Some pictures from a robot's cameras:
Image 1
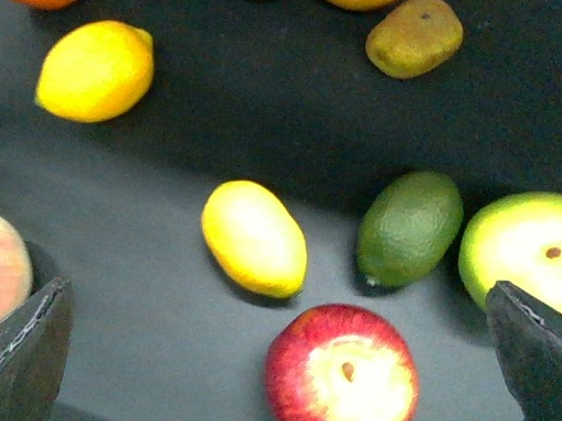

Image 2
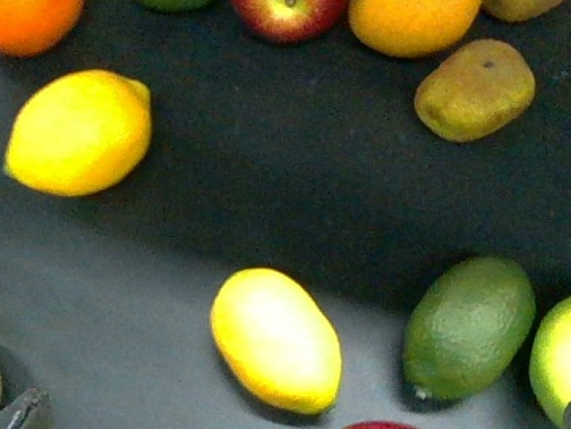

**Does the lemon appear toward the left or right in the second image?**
Left

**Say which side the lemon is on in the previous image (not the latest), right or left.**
Left

